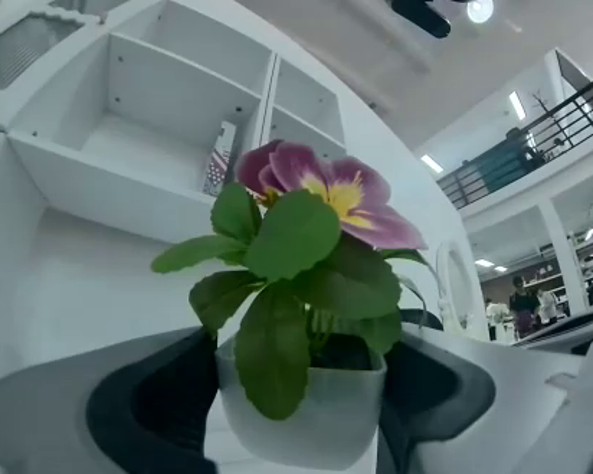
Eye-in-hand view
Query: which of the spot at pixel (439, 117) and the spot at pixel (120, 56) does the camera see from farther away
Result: the spot at pixel (439, 117)
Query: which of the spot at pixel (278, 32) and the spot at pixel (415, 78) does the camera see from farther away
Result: the spot at pixel (415, 78)
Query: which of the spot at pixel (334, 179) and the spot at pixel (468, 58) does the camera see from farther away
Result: the spot at pixel (468, 58)
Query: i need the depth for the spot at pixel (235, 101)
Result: approximately 0.46 meters
